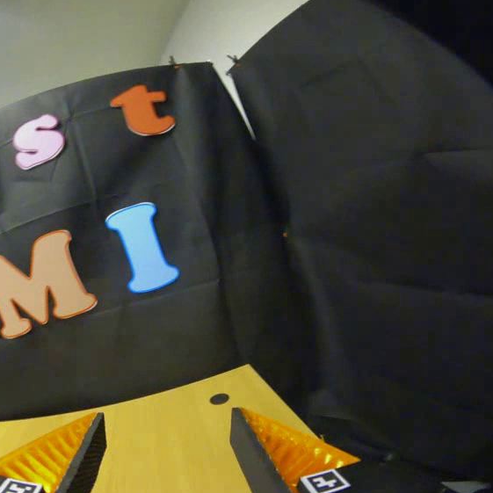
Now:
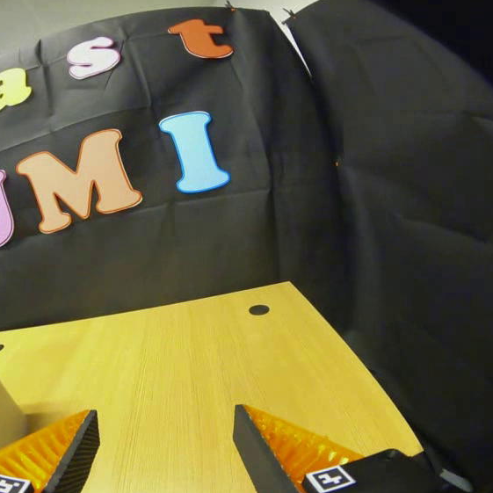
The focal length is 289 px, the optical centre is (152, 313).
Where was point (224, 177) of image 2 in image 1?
[173, 272]
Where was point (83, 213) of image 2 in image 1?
[42, 319]
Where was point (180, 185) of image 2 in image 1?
[132, 286]
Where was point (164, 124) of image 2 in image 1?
[111, 220]
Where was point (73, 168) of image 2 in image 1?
[27, 273]
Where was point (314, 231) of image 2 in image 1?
[268, 310]
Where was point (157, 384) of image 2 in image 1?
[129, 489]
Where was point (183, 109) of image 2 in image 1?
[128, 201]
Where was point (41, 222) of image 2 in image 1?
[3, 328]
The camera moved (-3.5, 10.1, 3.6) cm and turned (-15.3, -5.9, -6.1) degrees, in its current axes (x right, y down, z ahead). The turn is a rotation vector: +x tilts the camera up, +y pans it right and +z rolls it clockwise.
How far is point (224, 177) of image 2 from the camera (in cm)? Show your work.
In image 1: (173, 272)
Lens distortion: too large to triangulate
Estimated depth ≈ 74.8 cm
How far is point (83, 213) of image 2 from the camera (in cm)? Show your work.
In image 1: (42, 319)
Lens distortion: too large to triangulate
Estimated depth ≈ 84.1 cm
